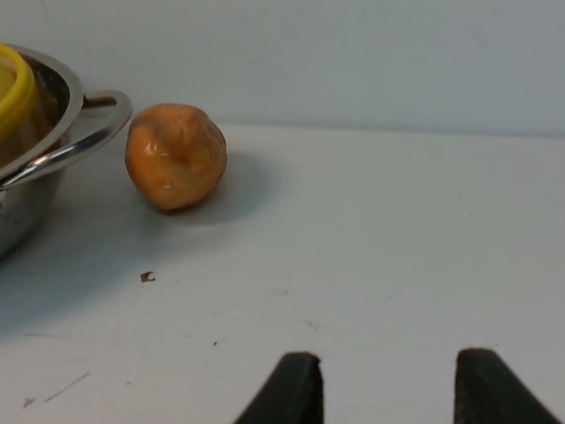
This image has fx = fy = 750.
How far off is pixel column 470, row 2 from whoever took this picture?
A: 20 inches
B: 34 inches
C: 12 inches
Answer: A: 20 inches
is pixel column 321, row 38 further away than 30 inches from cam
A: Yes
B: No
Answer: B: No
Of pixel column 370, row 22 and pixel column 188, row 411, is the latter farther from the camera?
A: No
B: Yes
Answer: A: No
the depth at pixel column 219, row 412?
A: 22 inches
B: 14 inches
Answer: B: 14 inches
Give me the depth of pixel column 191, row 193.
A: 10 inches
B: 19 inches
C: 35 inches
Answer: B: 19 inches
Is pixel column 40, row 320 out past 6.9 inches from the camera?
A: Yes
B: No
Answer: A: Yes
